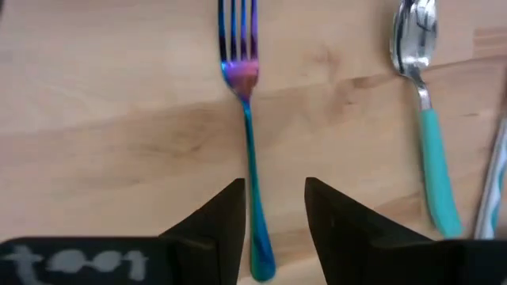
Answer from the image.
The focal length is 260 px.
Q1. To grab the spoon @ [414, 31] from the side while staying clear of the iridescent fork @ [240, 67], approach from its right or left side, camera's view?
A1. right

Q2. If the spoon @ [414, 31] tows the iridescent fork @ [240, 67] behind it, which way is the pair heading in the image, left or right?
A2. right

